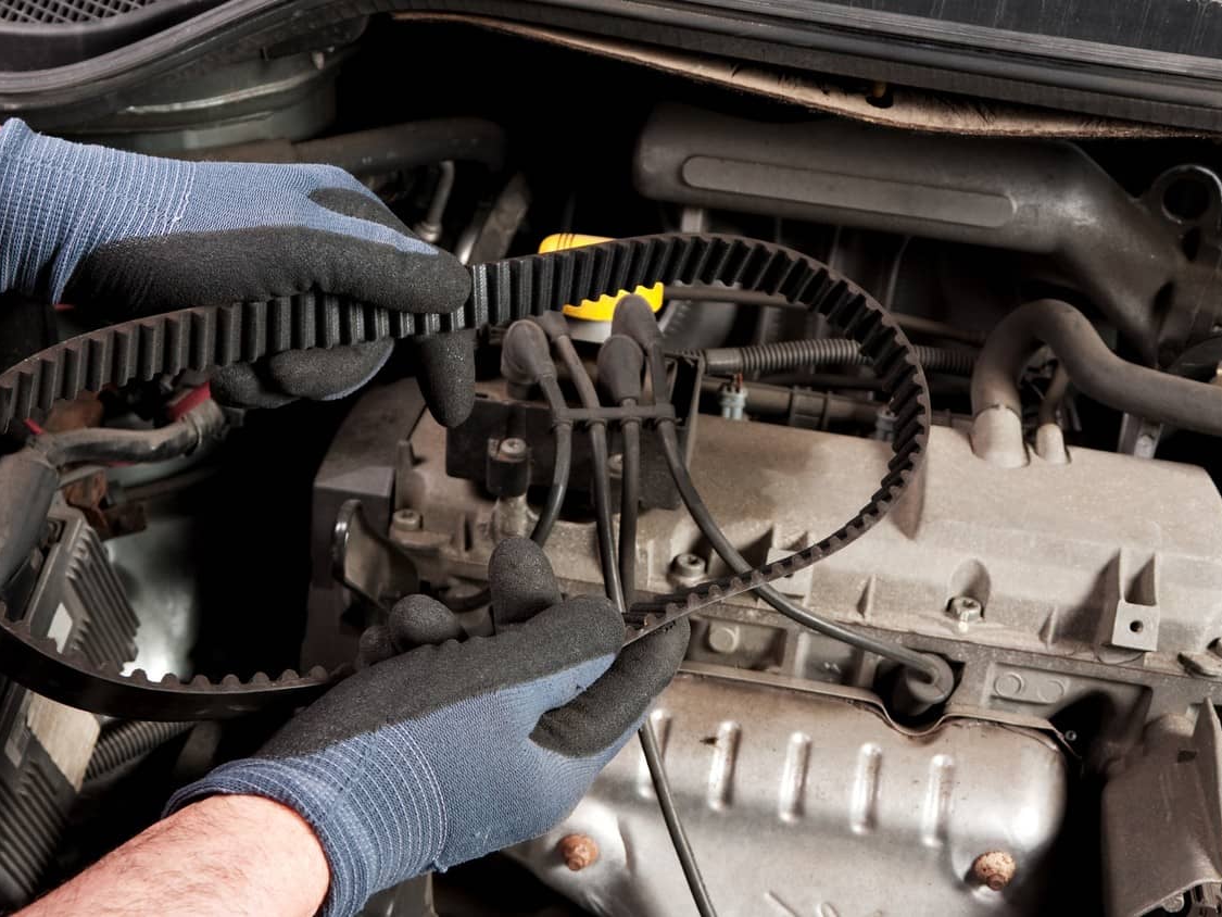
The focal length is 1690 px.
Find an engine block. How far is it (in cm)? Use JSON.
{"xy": [924, 567], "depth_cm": 75.8}
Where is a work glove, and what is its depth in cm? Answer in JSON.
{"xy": [208, 251], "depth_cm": 68.7}
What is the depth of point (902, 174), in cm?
83.1
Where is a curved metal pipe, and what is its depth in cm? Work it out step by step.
Pixel: (922, 198)
Edges: (644, 134), (1186, 261)
Apparent span = sqrt((1186 - 644)**2 + (261 - 134)**2) = 557 px
Real span ~ 27.7 cm
Distance from the camera = focal length * real span / apparent span = 1690 * 27.7 / 557 = 84.0 cm
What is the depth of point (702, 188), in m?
0.85
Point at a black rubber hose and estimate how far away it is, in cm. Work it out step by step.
Pixel: (383, 147)
Edges: (194, 156), (504, 140)
Apparent span = sqrt((504 - 194)**2 + (156 - 140)**2) = 310 px
Real span ~ 16.8 cm
Distance from the camera = focal length * real span / apparent span = 1690 * 16.8 / 310 = 91.6 cm
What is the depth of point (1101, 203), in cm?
83.6
